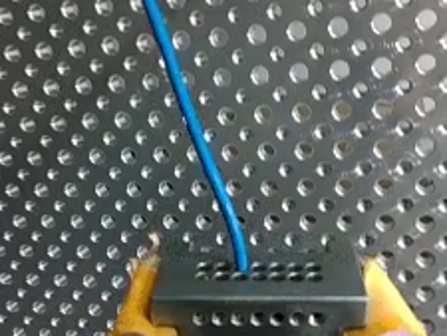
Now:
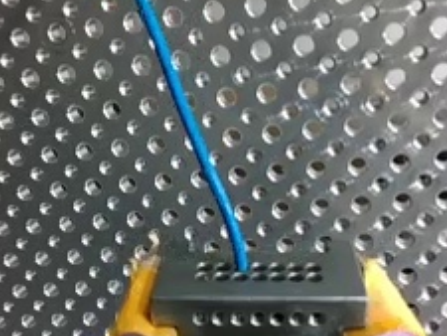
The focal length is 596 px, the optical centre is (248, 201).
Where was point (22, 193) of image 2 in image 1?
[69, 191]
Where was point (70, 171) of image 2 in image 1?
[114, 173]
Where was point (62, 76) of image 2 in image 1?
[113, 85]
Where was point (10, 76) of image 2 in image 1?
[66, 82]
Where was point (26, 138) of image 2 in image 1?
[76, 139]
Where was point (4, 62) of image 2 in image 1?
[61, 70]
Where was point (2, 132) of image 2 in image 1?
[55, 133]
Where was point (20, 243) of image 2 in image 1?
[64, 236]
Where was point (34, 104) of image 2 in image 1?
[86, 108]
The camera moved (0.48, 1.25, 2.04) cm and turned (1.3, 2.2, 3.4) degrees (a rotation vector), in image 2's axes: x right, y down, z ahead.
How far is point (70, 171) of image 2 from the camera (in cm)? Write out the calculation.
Match in image 1: (114, 173)
Lens distortion: small
Without the rotation = (114, 173) rotated by (-1.3, -2.2, -3.4) degrees = (89, 195)
Shift in y = 195 - 171 = 24 px
Pixels from centre = 195 - 201 = -6 px
Depth = (focal length · move down - pixels from centre · move ahead) / shift = (596 · 1.25 - (-6) · 2.04) / 24 = (745 - (-12.24)) / 24 = 757.24 / 24 = 31.6 cm
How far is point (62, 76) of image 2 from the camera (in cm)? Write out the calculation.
Match in image 1: (113, 85)
Lens distortion: small
Without the rotation = (113, 85) rotated by (-1.3, -2.2, -3.4) degrees = (83, 107)
Shift in y = 107 - 76 = 31 px
Pixels from centre = 107 - 201 = -94 px
Depth = (focal length · move down - pixels from centre · move ahead) / shift = (596 · 1.25 - (-94) · 2.04) / 31 = (745 - (-191.76)) / 31 = 936.76 / 31 = 30.2 cm
